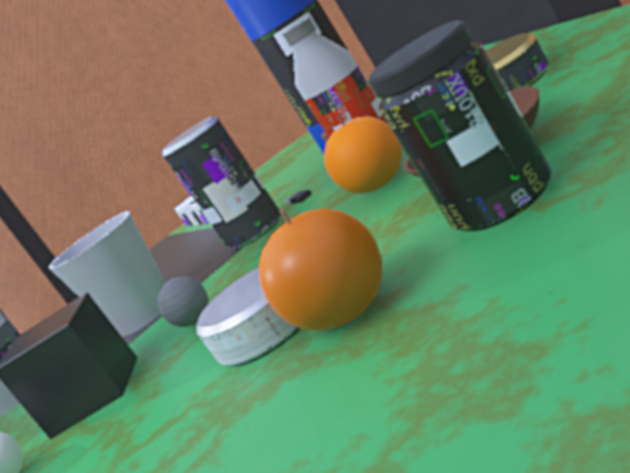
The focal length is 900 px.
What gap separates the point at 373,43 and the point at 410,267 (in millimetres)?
1860

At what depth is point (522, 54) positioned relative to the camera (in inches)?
31.13

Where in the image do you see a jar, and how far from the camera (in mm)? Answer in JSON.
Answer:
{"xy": [460, 129], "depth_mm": 541}

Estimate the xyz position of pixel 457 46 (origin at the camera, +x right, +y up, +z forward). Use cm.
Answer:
(8.5, 11.3, 53.6)

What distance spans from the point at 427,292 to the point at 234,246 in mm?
384

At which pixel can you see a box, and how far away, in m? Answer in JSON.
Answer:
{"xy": [67, 365], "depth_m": 0.694}

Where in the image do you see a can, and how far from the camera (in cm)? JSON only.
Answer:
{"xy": [243, 324], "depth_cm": 59.0}

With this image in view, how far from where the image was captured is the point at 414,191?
2.394 feet

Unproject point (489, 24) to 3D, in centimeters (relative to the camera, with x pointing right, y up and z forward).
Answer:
(37.4, 45.4, 193.3)

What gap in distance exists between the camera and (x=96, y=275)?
82.2cm

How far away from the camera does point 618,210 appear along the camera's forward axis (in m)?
0.488

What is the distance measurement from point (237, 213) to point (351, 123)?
0.529ft

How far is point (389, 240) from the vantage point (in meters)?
0.661

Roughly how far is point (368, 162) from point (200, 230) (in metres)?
0.377

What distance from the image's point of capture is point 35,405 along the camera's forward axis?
0.703 m

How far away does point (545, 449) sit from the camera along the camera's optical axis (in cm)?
34.5

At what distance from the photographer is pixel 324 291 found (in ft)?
1.746

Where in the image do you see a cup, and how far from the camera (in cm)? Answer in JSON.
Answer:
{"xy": [115, 273], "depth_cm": 82.6}
